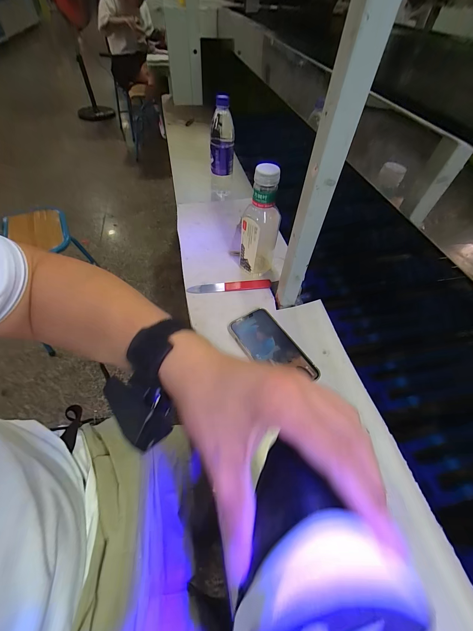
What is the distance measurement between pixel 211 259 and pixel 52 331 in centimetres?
37.3

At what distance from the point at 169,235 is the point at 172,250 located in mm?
258

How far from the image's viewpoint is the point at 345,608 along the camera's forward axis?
101mm

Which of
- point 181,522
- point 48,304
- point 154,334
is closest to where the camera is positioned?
point 154,334

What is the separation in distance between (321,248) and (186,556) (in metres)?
0.73

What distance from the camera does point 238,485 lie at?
0.503 feet

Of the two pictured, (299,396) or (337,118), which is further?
(337,118)

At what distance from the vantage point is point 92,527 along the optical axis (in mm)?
344

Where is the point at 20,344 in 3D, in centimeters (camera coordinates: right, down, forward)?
(-97.7, 12.9, 119.1)

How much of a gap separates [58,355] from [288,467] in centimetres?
135.1

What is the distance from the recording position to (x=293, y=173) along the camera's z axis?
0.95 m

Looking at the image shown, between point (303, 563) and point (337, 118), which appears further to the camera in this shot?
point (337, 118)

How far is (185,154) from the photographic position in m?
1.13

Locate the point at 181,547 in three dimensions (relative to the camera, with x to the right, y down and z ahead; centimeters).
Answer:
(-8.3, 35.2, 39.9)

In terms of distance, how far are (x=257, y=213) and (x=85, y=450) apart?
0.48 m

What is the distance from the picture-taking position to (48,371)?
1156mm

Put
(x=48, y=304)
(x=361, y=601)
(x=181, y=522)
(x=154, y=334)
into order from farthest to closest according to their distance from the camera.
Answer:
(x=181, y=522), (x=48, y=304), (x=154, y=334), (x=361, y=601)

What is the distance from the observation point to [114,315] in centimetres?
25.2

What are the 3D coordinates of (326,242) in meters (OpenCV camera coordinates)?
(0.256, -0.206, 0.746)

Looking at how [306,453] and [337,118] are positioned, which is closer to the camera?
[306,453]

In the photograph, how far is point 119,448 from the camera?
0.42 metres

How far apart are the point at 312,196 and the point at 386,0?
0.528ft

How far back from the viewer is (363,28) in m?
0.22
